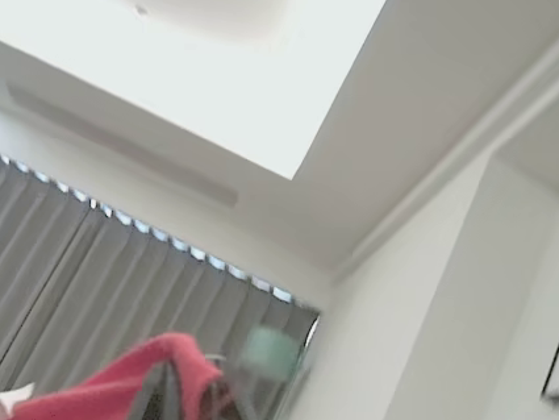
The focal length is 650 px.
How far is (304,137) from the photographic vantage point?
3.066 meters

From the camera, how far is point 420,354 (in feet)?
6.265

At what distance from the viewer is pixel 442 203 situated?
248.1cm

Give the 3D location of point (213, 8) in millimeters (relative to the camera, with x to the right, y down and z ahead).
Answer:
(-270, -784, 2731)

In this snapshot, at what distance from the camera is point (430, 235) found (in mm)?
2422

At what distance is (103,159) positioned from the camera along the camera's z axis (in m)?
3.916

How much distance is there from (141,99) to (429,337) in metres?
1.941

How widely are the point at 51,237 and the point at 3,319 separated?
1.833 feet

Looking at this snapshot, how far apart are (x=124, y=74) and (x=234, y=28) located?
762 millimetres

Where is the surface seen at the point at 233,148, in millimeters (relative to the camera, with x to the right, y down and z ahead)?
(-227, -290, 3219)

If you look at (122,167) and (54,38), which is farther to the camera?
(122,167)

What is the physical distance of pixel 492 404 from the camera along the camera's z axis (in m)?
1.865

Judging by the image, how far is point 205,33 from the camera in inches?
113.10

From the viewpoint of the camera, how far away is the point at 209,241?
12.633ft

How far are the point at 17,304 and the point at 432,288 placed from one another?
2.442 metres

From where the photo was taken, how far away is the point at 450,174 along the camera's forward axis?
2535 millimetres

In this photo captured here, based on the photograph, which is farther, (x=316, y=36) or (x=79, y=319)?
(x=79, y=319)

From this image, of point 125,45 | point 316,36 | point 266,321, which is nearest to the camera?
point 316,36

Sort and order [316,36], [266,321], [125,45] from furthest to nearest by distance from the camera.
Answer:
1. [266,321]
2. [125,45]
3. [316,36]

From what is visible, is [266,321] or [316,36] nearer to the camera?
[316,36]

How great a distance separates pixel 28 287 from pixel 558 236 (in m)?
2.713

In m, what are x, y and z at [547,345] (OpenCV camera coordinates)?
(0.700, 0.360, 1.776)

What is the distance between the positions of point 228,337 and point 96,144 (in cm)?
140.4
